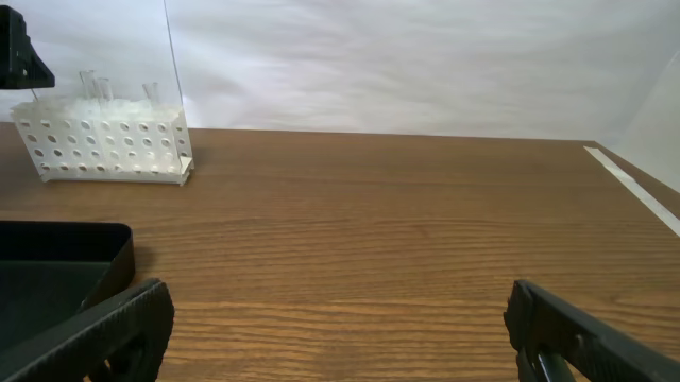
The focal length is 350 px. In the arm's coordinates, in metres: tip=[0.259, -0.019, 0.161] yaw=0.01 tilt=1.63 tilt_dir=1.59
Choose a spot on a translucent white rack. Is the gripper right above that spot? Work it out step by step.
Translucent white rack: pixel (98, 137)
Where the gripper would land: below the picture
Error right in the picture ≈ -0.301 m
Error up in the picture ≈ 0.295 m
Picture right, in the arm's axes = (cos(yaw), sin(yaw)) = (cos(0.01), sin(0.01)) = (1.000, 0.010)
Picture up, in the arm's axes = (-sin(yaw), cos(yaw)) = (-0.010, 1.000)
Move = error right * picture right + error up * picture up = -0.301 * (1.000, 0.010) + 0.295 * (-0.010, 1.000) = (-0.304, 0.292) m
Target = tip + move = (0.259, -0.019) + (-0.304, 0.292) = (-0.045, 0.273) m
Distance to move = sqrt((-0.304)^2 + 0.292^2) = 0.422 m
Lined up (within 0.02 m)? 0.422 >= 0.02, so no
